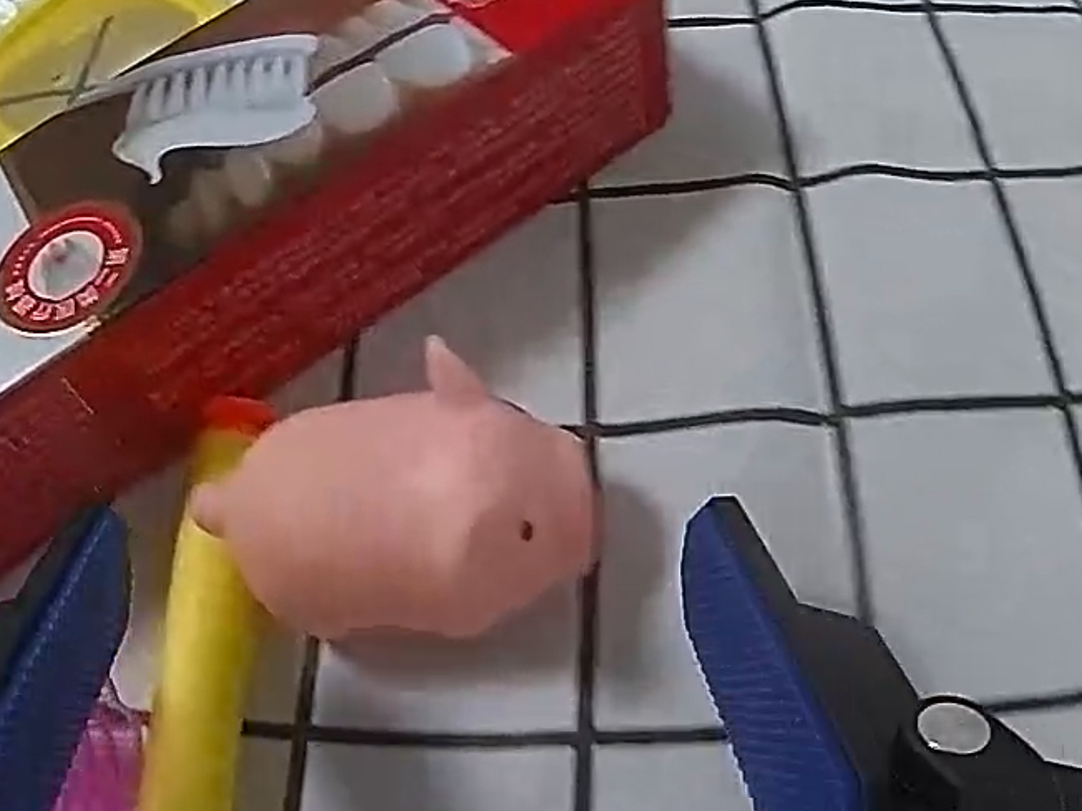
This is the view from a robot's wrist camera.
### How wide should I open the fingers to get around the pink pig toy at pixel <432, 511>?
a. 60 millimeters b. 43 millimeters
b. 43 millimeters

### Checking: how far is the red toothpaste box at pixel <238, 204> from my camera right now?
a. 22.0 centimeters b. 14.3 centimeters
b. 14.3 centimeters

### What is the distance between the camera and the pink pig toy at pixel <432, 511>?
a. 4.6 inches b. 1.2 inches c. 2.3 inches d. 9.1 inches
a. 4.6 inches

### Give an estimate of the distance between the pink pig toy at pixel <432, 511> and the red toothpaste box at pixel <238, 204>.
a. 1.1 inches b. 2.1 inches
b. 2.1 inches

